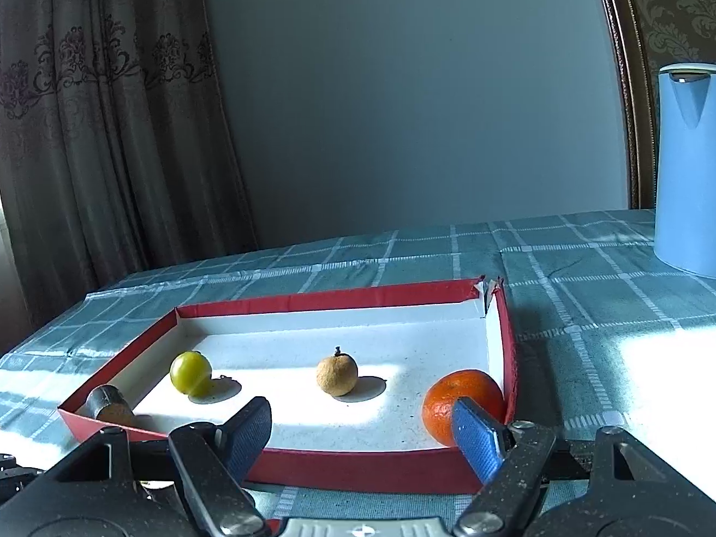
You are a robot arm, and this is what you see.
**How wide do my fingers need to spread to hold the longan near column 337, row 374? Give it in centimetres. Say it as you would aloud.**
Three centimetres.

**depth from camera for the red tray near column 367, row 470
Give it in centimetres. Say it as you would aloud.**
Eighteen centimetres.

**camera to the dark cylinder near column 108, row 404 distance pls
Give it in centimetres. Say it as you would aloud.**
Twenty-five centimetres.

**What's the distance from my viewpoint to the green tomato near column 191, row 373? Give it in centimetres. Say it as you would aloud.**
Twenty-nine centimetres.

